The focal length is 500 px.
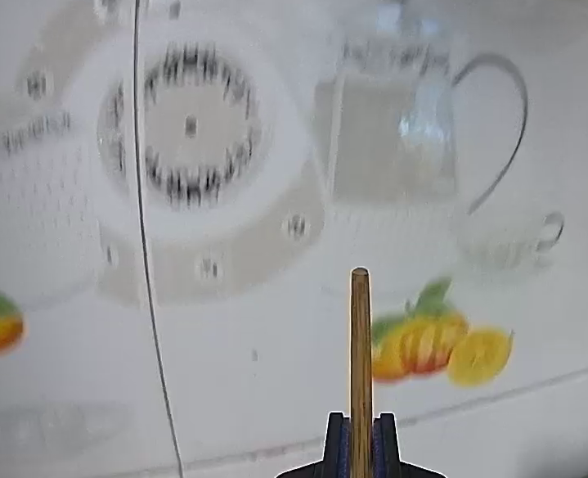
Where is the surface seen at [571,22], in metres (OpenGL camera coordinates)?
(0.155, 0.133, -0.243)

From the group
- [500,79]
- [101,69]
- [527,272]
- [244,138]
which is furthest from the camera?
[527,272]

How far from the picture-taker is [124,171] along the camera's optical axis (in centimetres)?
20.1

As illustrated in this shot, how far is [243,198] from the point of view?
0.715 ft

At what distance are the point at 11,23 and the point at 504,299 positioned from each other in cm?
28.6

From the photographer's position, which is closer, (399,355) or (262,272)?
(262,272)

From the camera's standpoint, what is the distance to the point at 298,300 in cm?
23.4

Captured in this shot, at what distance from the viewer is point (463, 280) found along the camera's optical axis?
0.845 feet

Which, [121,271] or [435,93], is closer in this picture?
[121,271]

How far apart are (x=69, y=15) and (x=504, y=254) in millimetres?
247

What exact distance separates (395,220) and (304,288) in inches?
2.14

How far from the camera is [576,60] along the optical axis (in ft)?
0.82

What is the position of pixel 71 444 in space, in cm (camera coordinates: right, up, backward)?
(-11.3, -9.6, -21.6)

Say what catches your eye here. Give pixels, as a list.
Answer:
- wooden chopstick [361, 362]

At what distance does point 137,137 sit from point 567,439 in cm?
35.0

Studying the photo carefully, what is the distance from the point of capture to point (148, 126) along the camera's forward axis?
201 mm

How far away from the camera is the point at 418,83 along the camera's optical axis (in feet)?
0.75

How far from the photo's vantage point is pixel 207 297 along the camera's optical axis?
8.74 inches
